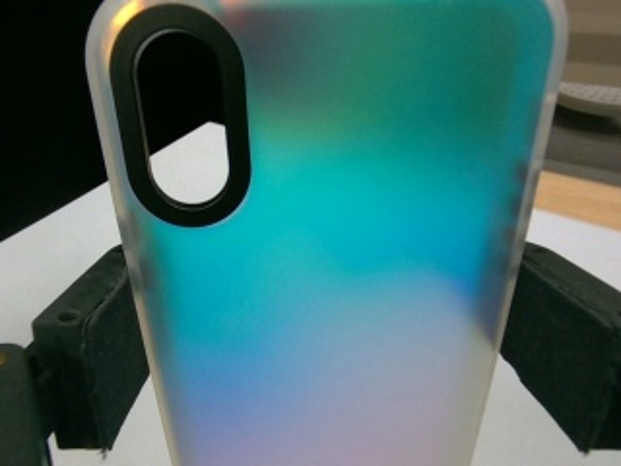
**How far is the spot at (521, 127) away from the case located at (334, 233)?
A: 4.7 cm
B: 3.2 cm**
B

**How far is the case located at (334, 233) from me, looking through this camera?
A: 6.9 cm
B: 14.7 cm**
A

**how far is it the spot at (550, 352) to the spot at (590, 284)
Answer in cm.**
1.4 cm

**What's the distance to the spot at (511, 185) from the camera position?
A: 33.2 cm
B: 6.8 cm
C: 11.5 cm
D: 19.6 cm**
B

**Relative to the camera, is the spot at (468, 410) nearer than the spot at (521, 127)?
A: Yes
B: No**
B

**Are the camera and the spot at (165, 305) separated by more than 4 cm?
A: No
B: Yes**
B

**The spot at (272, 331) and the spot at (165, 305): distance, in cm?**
1.9 cm

